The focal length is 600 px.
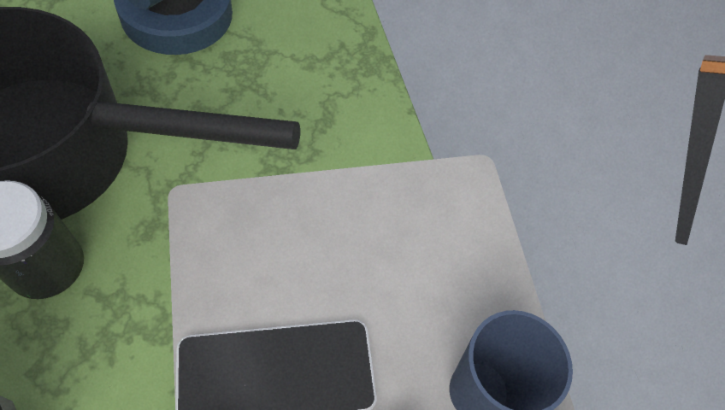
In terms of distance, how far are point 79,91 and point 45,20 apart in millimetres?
85

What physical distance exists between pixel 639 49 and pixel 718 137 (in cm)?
33.5

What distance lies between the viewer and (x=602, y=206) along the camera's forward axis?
146.2cm

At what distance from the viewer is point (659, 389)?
4.137 feet

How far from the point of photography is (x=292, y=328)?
500 mm

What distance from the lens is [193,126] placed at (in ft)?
1.529

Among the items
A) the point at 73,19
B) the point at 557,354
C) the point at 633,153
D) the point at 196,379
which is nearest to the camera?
the point at 557,354

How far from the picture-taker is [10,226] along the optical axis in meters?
0.422

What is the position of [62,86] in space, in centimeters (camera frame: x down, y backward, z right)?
(-11.8, -59.6, -29.8)

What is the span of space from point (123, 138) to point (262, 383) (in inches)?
10.35

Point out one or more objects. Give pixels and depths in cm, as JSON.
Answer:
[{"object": "cup", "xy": [512, 366], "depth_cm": 48.1}]

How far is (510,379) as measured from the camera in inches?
19.28

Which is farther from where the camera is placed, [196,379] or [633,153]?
[633,153]

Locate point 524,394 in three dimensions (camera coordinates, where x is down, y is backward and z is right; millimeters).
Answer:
(146, -463, 125)

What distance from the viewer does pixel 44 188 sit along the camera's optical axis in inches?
19.14

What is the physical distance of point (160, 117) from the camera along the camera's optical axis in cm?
47.1

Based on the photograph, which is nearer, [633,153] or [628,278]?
[628,278]

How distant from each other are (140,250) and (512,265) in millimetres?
336
